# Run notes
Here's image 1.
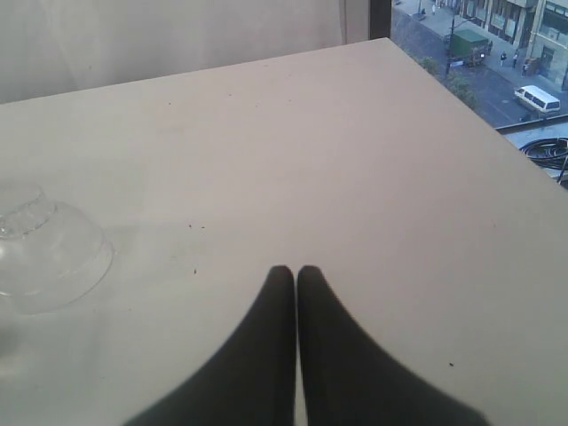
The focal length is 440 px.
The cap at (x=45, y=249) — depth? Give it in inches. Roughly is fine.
13
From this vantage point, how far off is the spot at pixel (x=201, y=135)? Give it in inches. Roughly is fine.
21
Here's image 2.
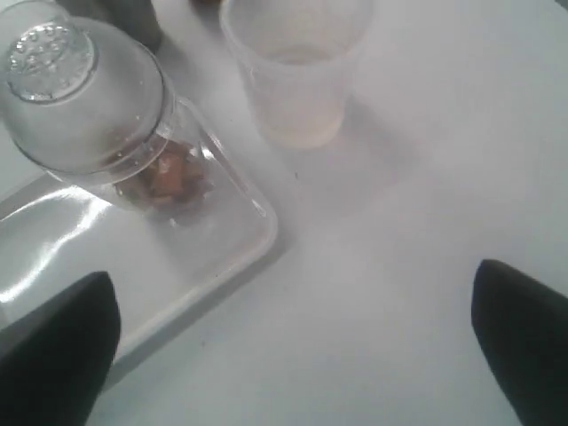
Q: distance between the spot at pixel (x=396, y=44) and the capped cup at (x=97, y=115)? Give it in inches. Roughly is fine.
12
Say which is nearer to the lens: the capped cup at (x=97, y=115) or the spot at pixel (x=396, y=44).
capped cup at (x=97, y=115)
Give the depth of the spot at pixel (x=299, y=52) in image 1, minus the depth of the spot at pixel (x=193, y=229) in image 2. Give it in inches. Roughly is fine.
15
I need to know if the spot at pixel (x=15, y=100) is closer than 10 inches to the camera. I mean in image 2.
Yep.
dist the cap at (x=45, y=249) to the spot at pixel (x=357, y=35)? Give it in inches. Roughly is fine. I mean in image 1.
25
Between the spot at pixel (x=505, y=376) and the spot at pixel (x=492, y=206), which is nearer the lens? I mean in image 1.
spot at pixel (x=505, y=376)
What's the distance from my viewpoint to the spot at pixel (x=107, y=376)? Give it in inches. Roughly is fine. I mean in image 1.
11
